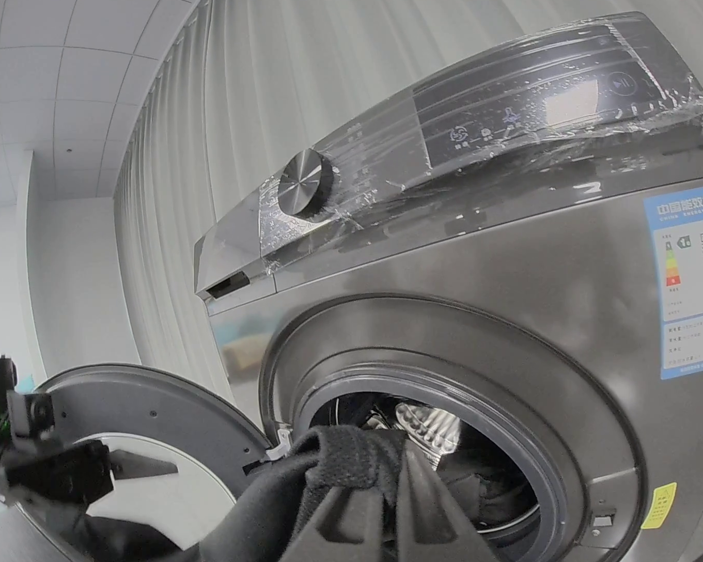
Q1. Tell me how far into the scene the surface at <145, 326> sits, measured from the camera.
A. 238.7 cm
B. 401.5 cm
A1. A

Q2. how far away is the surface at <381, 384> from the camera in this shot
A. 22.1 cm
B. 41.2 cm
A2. A

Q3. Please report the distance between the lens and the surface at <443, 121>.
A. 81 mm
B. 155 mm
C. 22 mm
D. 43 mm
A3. B

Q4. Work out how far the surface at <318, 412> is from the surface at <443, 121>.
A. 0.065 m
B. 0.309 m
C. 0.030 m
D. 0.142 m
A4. B

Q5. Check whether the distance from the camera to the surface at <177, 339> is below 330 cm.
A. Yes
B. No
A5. A

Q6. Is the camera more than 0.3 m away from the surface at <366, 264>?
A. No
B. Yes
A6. A

